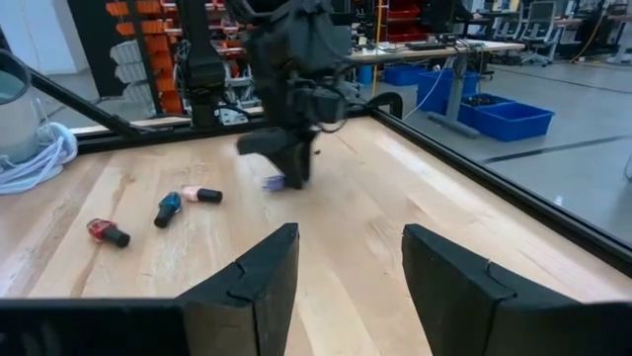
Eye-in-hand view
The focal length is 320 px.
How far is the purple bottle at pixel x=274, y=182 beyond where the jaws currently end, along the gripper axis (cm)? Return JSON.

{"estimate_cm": 33.7}

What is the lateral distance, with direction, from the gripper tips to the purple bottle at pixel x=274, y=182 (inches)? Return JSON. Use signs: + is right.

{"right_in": -2.9}

